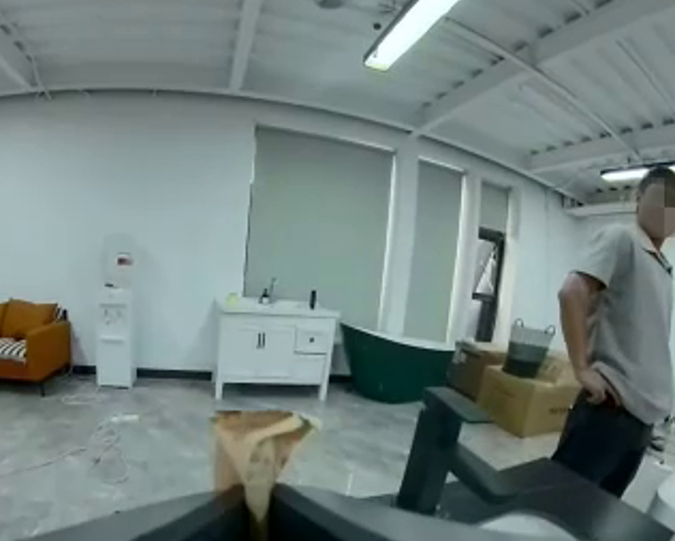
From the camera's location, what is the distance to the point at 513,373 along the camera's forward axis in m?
2.68

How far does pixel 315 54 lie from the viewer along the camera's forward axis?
2523 mm

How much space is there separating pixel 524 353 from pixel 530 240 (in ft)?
7.16

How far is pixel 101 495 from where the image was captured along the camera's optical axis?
976 millimetres

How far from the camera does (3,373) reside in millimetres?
1513

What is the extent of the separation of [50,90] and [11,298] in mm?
2008

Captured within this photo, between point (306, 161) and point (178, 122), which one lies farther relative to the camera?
point (306, 161)

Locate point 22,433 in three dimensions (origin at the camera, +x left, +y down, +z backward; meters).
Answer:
(1.858, 0.938, -1.177)

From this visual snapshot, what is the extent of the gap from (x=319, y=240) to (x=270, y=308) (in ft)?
3.37

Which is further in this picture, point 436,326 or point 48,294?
point 436,326

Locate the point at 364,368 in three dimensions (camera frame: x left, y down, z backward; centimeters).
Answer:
(-26.9, 89.9, -294.6)

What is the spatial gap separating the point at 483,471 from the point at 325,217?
313.9cm

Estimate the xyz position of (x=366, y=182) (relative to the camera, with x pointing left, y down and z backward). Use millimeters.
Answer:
(-320, -933, -3535)

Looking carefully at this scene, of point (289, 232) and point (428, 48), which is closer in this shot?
point (428, 48)

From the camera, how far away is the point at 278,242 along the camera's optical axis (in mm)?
3148

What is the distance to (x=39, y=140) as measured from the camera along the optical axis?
2.15 metres

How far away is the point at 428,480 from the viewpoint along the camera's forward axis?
360 millimetres

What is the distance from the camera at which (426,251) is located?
149.18 inches

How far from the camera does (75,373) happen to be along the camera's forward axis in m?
2.23

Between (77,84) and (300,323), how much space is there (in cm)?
294.3

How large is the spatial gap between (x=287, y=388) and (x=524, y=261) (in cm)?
345.5
